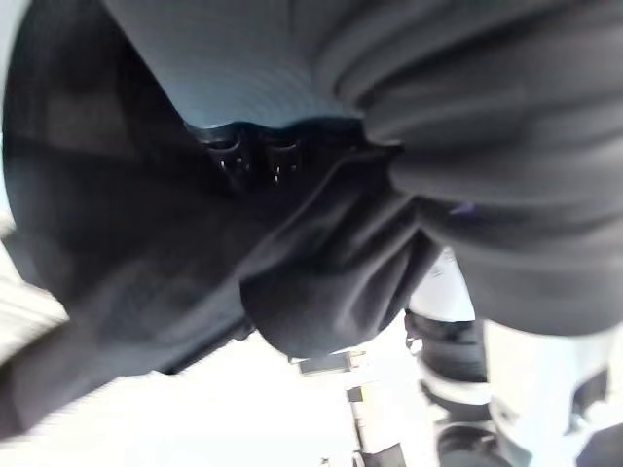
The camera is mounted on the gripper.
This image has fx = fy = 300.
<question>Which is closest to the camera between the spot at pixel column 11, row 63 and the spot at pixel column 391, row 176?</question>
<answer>spot at pixel column 391, row 176</answer>
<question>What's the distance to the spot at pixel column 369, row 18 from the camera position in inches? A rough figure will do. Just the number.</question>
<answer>2</answer>
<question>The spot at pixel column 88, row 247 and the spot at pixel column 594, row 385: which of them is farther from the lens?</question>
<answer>spot at pixel column 88, row 247</answer>
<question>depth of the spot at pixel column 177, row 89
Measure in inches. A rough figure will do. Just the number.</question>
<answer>3</answer>
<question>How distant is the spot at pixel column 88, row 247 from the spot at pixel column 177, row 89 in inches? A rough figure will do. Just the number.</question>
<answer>6</answer>
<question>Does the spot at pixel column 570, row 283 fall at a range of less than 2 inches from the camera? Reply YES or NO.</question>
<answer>NO</answer>
